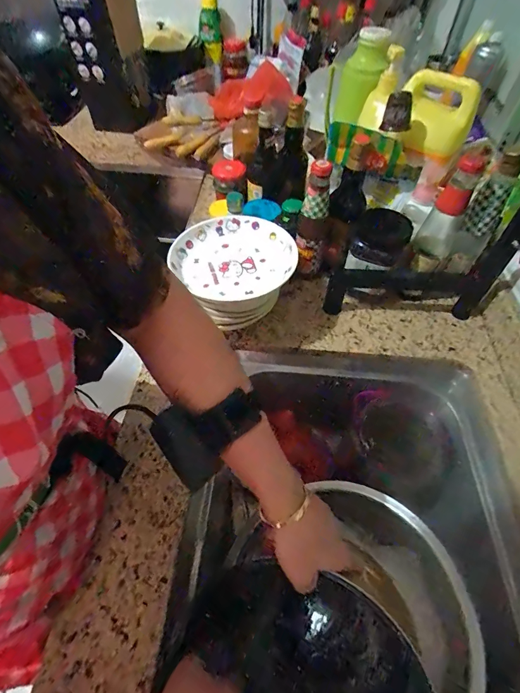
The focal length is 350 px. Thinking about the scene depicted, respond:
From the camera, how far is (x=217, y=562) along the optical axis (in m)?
0.424

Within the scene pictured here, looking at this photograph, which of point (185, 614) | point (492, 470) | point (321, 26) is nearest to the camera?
point (185, 614)

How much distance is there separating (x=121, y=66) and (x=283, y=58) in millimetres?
477

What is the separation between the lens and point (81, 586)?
15.57 inches

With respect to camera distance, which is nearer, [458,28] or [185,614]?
[185,614]

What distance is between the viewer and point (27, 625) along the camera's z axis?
1.120 ft

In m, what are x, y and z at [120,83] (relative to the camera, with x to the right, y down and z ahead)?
(-0.376, -0.711, 0.957)

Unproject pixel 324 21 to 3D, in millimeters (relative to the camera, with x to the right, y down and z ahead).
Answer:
(204, -1035, 1128)

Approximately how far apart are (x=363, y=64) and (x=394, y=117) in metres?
0.196

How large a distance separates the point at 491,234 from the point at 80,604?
755 millimetres

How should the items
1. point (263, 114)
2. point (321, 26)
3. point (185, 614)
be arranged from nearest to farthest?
point (185, 614), point (263, 114), point (321, 26)

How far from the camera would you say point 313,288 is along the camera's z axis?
0.684 meters

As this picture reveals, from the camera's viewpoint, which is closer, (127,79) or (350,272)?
(350,272)

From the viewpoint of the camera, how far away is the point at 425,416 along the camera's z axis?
1.940 ft

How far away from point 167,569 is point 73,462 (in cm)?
17.1

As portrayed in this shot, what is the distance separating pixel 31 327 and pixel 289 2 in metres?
1.394

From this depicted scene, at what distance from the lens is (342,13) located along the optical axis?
1.086 meters

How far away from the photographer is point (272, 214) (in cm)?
66.6

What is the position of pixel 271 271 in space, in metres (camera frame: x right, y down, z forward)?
(0.019, -0.120, 0.569)

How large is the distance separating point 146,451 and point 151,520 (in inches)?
3.50

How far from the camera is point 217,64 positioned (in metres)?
1.168

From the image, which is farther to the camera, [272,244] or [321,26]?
[321,26]

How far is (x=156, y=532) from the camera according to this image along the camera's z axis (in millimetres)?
436
